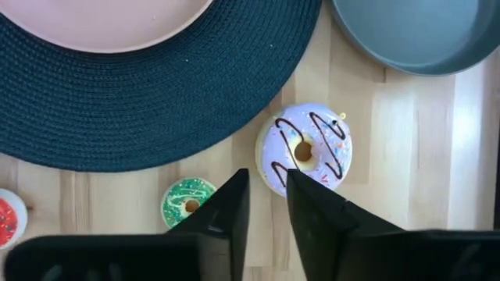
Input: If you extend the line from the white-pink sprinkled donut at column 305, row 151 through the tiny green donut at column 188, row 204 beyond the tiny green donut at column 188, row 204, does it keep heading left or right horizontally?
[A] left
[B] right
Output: A
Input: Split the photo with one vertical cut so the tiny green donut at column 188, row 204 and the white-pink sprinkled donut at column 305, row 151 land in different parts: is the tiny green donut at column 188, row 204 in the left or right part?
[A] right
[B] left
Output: B
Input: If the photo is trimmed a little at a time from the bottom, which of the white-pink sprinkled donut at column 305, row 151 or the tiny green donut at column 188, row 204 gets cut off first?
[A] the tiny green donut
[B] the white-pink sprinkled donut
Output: A
